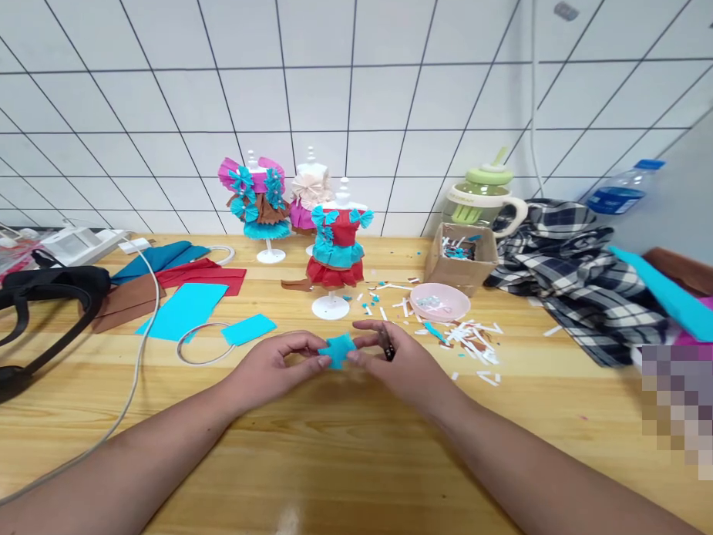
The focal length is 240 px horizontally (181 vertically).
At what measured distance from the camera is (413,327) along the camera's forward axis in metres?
0.384

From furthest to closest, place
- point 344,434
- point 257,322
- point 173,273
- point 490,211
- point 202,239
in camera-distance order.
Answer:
point 202,239, point 490,211, point 173,273, point 257,322, point 344,434

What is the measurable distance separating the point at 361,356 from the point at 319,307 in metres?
0.154

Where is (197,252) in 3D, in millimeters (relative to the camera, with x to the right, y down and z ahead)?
(-359, -46, 499)

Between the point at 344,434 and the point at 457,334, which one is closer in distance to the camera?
the point at 344,434

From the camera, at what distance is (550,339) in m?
0.388

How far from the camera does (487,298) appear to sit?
1.512 ft

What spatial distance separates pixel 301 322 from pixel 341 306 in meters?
0.074

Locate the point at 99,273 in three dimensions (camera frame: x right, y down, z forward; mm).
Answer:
(-442, 14, 359)

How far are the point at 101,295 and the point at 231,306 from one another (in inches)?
8.22

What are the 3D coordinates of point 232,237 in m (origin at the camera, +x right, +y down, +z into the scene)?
(-0.319, -0.101, 0.581)

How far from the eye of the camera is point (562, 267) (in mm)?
394

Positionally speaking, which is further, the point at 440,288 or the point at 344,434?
the point at 440,288

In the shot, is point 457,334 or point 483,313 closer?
point 457,334

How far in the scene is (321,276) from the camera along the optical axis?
299 millimetres

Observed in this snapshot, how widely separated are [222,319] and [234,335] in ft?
0.165

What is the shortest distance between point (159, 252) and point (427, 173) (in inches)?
23.79

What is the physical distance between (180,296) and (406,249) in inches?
18.89

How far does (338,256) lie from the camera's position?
0.275m

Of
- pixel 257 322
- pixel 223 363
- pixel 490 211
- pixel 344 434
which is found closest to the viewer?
pixel 344 434

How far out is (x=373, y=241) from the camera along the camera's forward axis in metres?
0.616

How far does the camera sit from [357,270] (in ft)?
0.991

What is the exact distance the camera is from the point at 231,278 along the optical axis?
43.7cm
